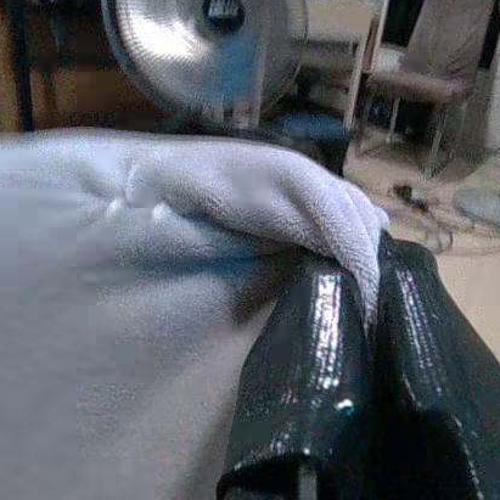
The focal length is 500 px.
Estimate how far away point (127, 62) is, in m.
0.941
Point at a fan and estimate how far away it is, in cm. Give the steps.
Location: (206, 13)
Edge pixels: (105, 21), (305, 21)
Span in the image = 305 − 105 = 200 px
Actual span ≈ 42.6 cm
Depth = focal length × actual span / span in the image = 500 × 42.6 / 200 = 106.5 cm
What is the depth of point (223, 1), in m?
0.988
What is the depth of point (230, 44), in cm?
102.1
